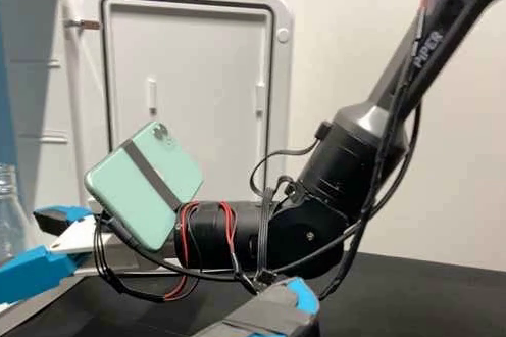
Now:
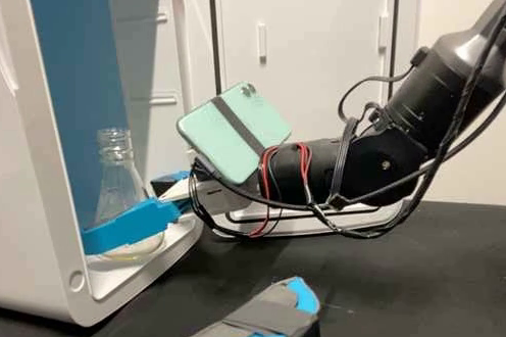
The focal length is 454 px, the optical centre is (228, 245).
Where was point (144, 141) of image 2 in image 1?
[33, 176]
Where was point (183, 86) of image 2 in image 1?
[74, 129]
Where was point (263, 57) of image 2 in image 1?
[153, 109]
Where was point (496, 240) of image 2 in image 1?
[353, 283]
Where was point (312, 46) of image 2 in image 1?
[198, 104]
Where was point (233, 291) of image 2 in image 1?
[111, 327]
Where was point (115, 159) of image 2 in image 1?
out of view
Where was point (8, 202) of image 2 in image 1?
out of view
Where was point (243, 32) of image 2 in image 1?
[134, 85]
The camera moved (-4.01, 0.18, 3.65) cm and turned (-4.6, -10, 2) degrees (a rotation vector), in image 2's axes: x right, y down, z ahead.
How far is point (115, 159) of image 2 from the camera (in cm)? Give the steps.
Same point in image 1: out of view, so can't triangulate
Depth ~ 46.5 cm
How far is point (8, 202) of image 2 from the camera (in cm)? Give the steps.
Same point in image 1: out of view, so can't triangulate
Depth ~ 36.6 cm
